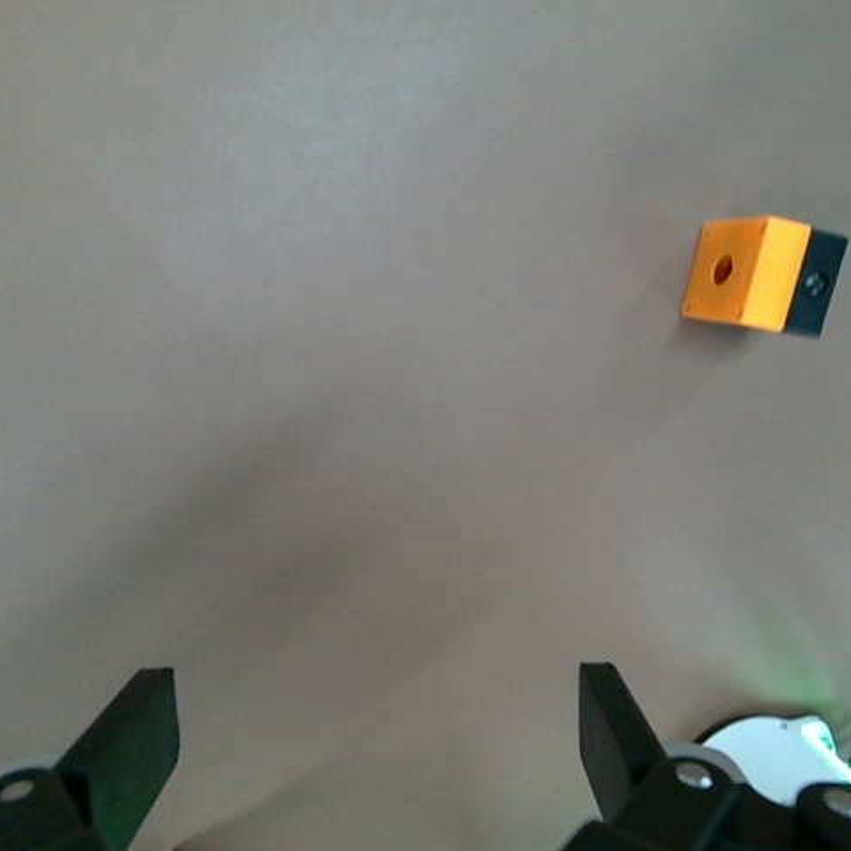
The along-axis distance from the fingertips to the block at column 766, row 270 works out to 305 mm.
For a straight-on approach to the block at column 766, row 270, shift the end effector 243 mm right and 130 mm up.
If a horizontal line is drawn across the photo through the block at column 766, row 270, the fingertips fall below it.
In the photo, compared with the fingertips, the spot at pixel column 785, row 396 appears higher.
